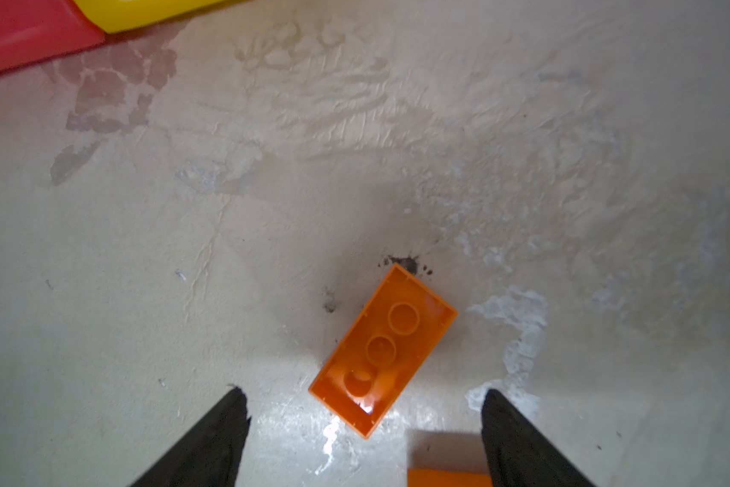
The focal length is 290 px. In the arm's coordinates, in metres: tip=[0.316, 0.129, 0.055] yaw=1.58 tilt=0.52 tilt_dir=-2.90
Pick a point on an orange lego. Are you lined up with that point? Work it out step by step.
Orange lego: at (401, 324)
Going straight down, the gripper lands at: (375, 377)
Error right in the image ~ 0.011 m
Error up in the image ~ 0.022 m
Image right, in the arm's axes = (cos(yaw), sin(yaw)) = (cos(1.58), sin(1.58)) = (-0.009, 1.000)
Image up, in the arm's axes = (-sin(yaw), cos(yaw)) = (-1.000, -0.009)
Move = error right * image right + error up * image up = 0.011 * (-0.009, 1.000) + 0.022 * (-1.000, -0.009) = (-0.022, 0.011) m
New position = tip + move = (0.316, 0.129) + (-0.022, 0.011) = (0.294, 0.140) m
Distance to move = sqrt((-0.022)**2 + 0.011**2) = 0.025 m
Lined up (within 0.02 m)? 0.025 >= 0.02, so no
